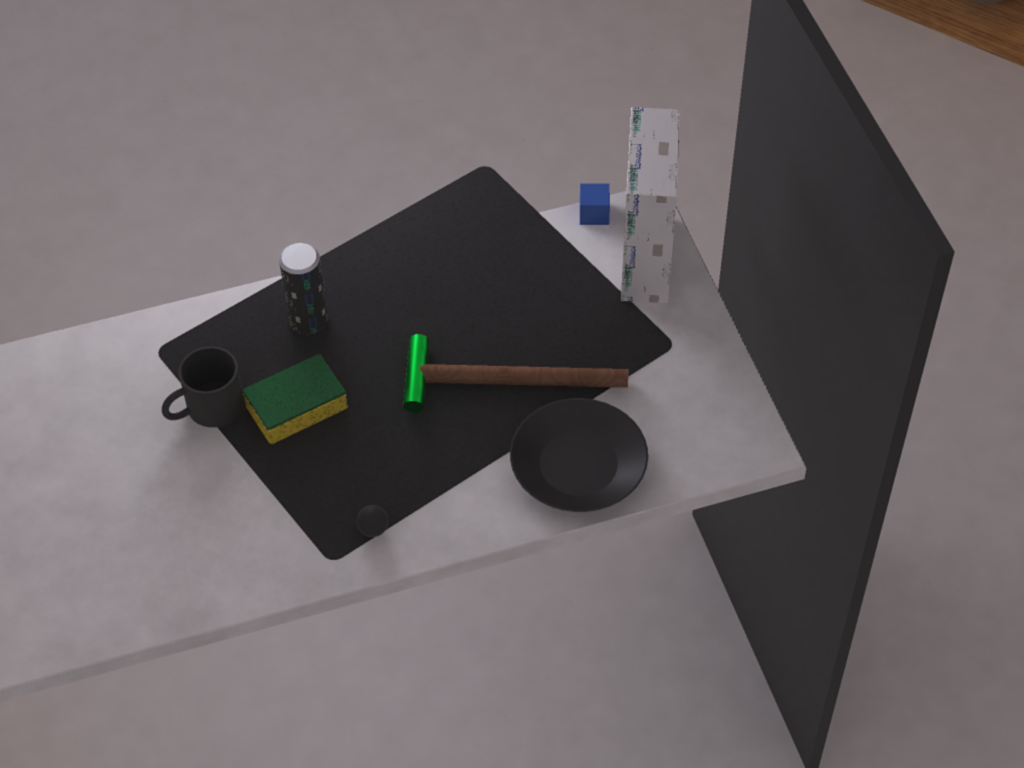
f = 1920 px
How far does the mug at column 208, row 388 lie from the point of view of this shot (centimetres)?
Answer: 253 cm
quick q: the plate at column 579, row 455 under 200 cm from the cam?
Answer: No
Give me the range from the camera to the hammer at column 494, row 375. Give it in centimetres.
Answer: 252 cm
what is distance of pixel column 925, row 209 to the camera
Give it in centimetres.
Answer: 220 cm
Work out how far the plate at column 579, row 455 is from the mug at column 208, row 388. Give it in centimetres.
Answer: 50 cm
